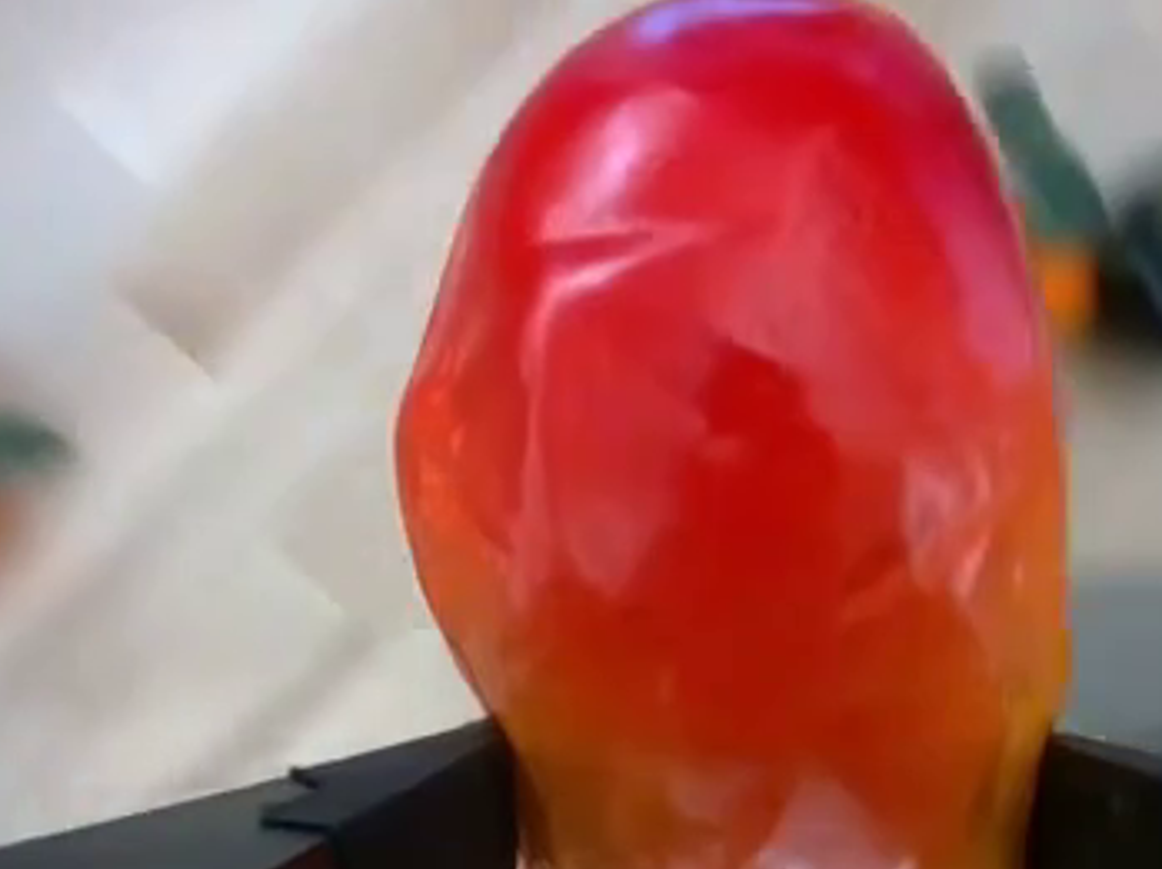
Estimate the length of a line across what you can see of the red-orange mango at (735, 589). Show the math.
Actual span ≈ 6.3 cm
Opposite edges: (427, 597), (1066, 581)
Apparent span = √((1066 − 427)² + (597 − 581)²) = 639 px
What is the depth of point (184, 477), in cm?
31.6
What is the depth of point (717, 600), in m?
0.097
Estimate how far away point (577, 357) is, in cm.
9.6
